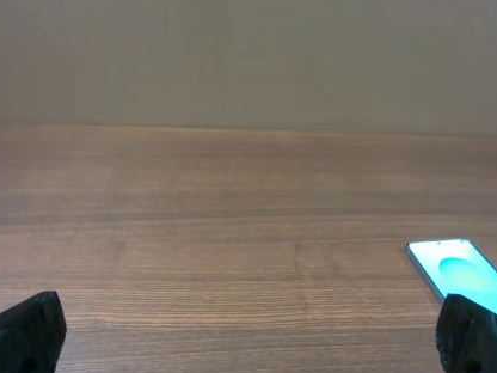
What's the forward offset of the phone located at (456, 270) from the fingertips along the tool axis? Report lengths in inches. 8.2 in
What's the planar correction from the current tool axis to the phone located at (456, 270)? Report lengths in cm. right: 18.3 cm, down: 16.1 cm
